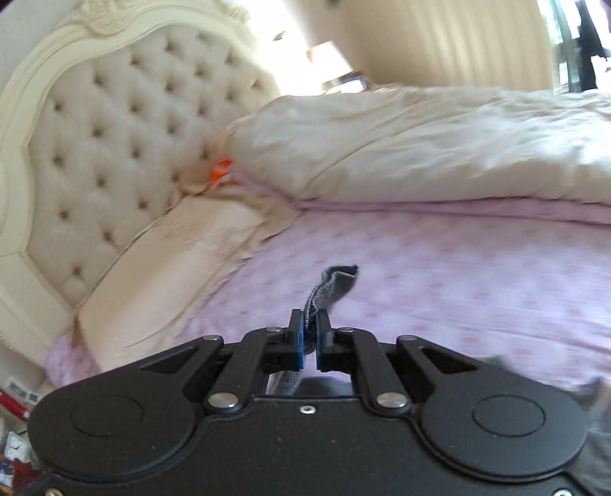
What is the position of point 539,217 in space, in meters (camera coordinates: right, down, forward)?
(0.447, -0.059, 0.410)

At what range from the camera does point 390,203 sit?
614 millimetres

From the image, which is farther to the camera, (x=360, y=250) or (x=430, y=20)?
(x=430, y=20)

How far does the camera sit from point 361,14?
5.335 ft

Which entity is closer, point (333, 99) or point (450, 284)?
point (450, 284)

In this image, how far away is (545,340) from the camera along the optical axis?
0.262 meters

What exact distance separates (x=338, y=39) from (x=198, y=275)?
1878 millimetres

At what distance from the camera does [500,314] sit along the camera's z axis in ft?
1.071

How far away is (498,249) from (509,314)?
13.7cm

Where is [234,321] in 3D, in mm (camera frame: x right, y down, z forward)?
(-137, 142, 530)

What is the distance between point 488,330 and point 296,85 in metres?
1.470

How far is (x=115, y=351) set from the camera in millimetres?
506

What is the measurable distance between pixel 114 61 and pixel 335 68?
127.2 cm

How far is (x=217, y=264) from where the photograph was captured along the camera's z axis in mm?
685

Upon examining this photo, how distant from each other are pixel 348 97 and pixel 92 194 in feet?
3.130

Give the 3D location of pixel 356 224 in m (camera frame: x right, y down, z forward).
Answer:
(0.111, -0.053, 0.621)

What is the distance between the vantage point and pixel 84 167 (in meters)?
0.657

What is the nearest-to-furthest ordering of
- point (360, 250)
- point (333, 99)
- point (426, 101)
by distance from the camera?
1. point (360, 250)
2. point (426, 101)
3. point (333, 99)

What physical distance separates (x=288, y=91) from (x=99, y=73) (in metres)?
0.944

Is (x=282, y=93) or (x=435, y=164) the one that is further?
(x=282, y=93)

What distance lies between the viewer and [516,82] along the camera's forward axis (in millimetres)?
1209

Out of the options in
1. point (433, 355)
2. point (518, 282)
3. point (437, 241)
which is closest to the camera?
point (433, 355)

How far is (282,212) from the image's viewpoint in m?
0.759
